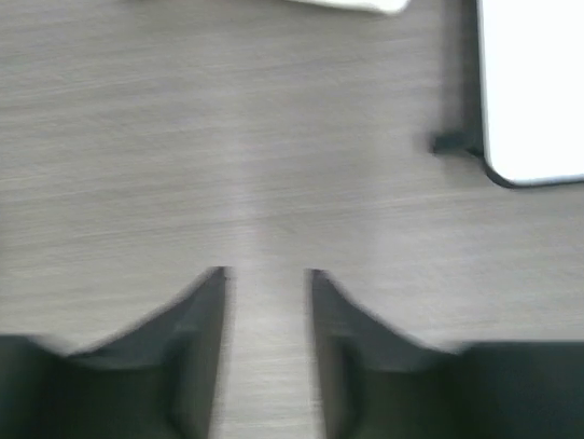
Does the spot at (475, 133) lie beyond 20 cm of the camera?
yes
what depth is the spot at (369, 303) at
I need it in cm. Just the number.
33.5
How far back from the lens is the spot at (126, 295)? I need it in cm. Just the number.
33.6
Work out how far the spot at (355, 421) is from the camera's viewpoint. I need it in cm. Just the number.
6.9
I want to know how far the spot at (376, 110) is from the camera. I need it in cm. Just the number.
33.3
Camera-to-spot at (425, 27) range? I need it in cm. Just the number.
33.1
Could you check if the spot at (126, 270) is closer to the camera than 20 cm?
no
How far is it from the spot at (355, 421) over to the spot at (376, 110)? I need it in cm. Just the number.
29.4
